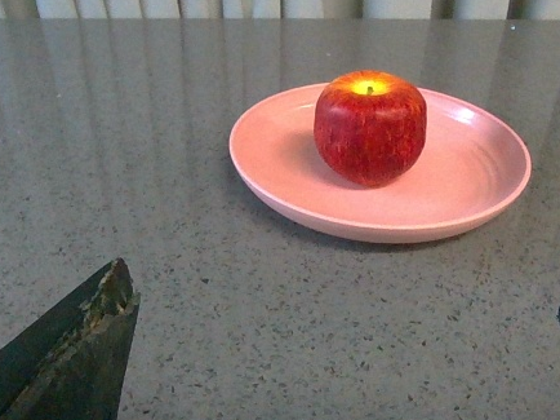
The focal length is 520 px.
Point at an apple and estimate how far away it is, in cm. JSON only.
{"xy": [372, 111], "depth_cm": 29.8}
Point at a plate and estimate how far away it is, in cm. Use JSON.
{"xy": [471, 169], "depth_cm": 35.1}
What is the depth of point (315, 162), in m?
0.36
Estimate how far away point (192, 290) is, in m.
0.26
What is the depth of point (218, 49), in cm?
59.4
